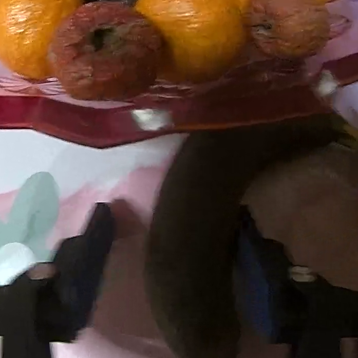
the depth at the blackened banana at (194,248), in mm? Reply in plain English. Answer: The distance from the camera to the blackened banana at (194,248) is 102 mm.
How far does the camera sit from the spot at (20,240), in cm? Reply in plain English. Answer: From the lens, the spot at (20,240) is about 12.0 cm away.
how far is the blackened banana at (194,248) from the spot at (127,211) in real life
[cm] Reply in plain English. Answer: Measured in 3D, the distance from the spot at (127,211) to the blackened banana at (194,248) is 3.9 cm.
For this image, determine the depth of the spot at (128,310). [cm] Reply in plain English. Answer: From where the picture was taken, the spot at (128,310) is about 11.6 cm away.
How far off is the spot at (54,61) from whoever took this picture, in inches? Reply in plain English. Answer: In this image, the depth of the spot at (54,61) is roughly 2.9 in.
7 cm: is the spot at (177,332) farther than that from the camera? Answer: yes
